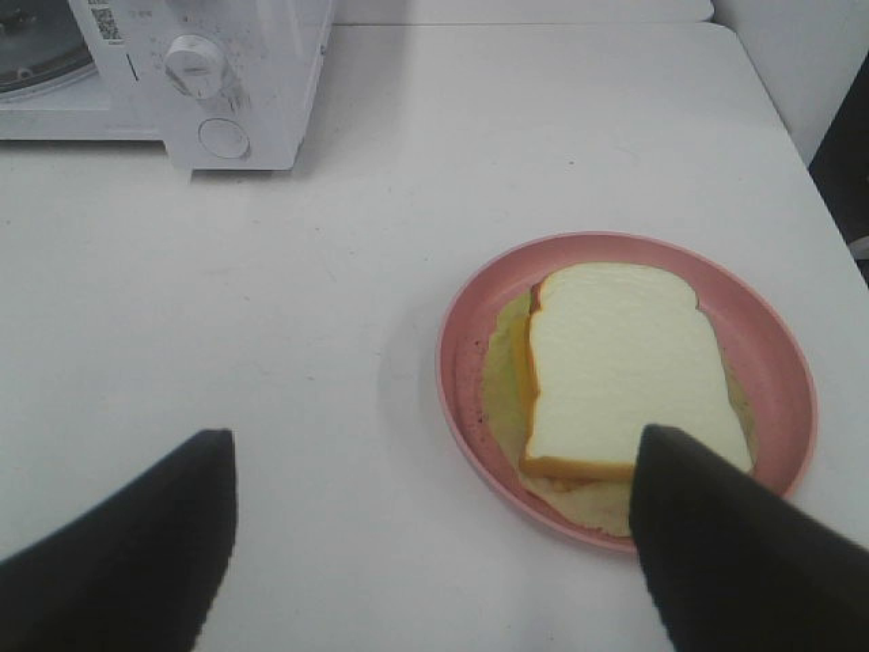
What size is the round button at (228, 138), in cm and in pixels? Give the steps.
True size ≈ 3.5 cm
Opposite edges: (200, 138), (247, 138)
Size in pixels = 247 - 200 = 47 px
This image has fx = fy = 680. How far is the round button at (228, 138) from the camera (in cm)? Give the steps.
Distance from the camera = focal length × true size / size in pixels = 680 × 3.5 / 47 = 50.6 cm
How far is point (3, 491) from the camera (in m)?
0.374
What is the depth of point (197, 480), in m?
0.099
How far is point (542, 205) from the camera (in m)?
0.517
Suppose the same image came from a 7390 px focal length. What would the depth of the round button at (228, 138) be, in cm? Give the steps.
Distance from the camera = focal length × true size / size in pixels = 7390 × 3.5 / 47 = 550.3 cm
